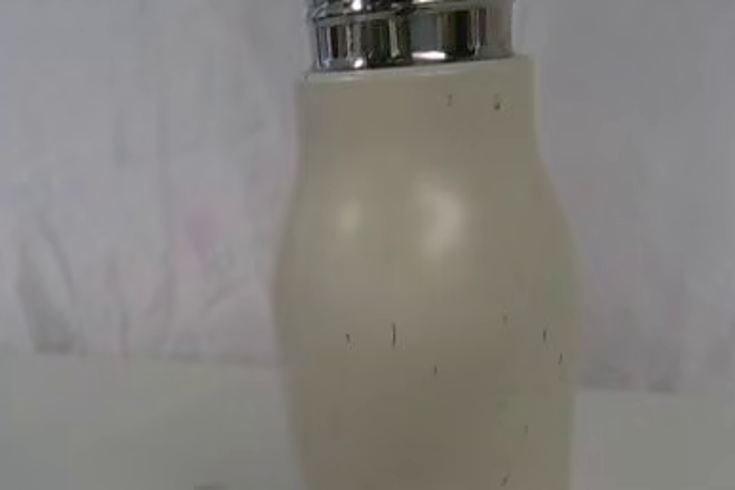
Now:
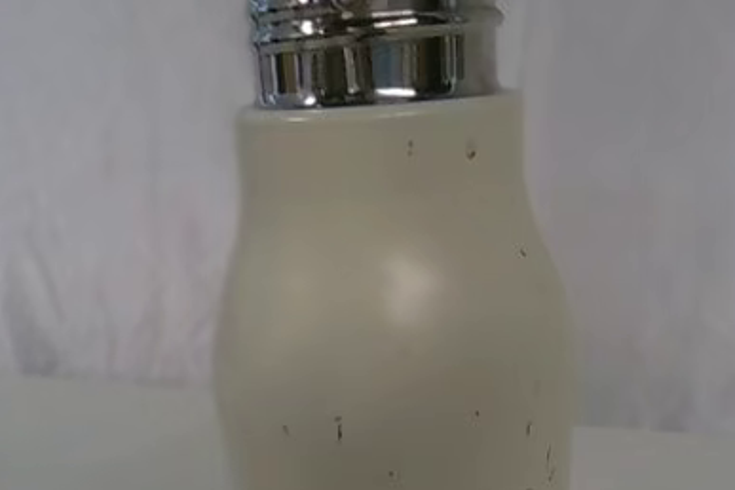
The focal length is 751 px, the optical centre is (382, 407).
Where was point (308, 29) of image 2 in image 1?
[358, 5]
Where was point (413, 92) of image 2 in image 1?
[444, 55]
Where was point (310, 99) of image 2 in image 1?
[359, 62]
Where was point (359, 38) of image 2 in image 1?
[400, 12]
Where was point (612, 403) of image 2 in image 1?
[606, 369]
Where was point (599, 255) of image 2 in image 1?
[592, 227]
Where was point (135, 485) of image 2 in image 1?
[158, 449]
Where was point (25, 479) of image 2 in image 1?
[52, 446]
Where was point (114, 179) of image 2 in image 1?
[126, 162]
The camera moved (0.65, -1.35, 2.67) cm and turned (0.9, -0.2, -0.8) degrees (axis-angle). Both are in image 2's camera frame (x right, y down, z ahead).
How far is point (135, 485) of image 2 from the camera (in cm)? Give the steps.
Same point in image 1: (158, 449)
Lens distortion: small
Without the rotation = (158, 449) rotated by (-0.9, 0.2, 0.8) degrees = (160, 458)
Parallax in y = 458 - 485 = -27 px
Pixels from centre = 458 - 407 = 51 px
Depth = (focal length · move down - pixels from centre · move ahead) / parallax = (751 · (-1.35) - 51 · 2.67) / (-27) = (-1013.85 - 136.17) / (-27) = -1150.02 / (-27) = 42.6 cm
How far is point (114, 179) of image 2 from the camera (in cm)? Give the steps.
Same point in image 1: (126, 162)
Lens distortion: small
Without the rotation = (126, 162) rotated by (-0.9, 0.2, 0.8) degrees = (134, 172)
Parallax in x = 134 - 114 = 20 px
Pixels from centre = 134 - 382 = -248 px
Depth = (focal length · move right - pixels from centre · move ahead) / parallax = (751 · 0.65 - (-248) · 2.67) / 20 = (488.15 - (-662.16)) / 20 = 1150.31 / 20 = 57.5 cm
